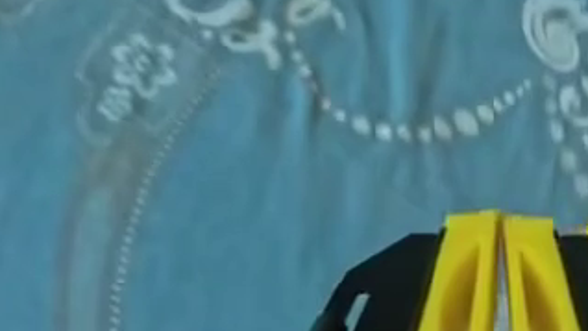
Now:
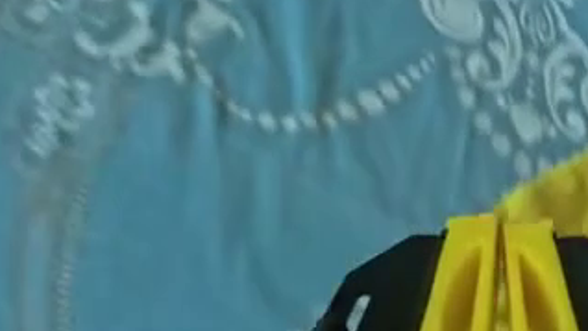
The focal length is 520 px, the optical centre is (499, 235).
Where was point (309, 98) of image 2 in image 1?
[406, 108]
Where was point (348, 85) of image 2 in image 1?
[445, 101]
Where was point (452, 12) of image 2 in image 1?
[551, 39]
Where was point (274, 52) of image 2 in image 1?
[375, 52]
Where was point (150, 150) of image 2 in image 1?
[234, 136]
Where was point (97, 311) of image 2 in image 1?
[155, 305]
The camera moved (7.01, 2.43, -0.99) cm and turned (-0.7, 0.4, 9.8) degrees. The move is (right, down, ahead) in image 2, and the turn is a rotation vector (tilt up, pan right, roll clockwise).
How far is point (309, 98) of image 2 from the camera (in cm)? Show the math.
Same point in image 1: (406, 108)
Lens distortion: too large to triangulate
Depth ≈ 44.0 cm
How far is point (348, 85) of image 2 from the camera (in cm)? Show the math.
Same point in image 1: (445, 101)
Lens distortion: too large to triangulate
Depth ≈ 46.6 cm
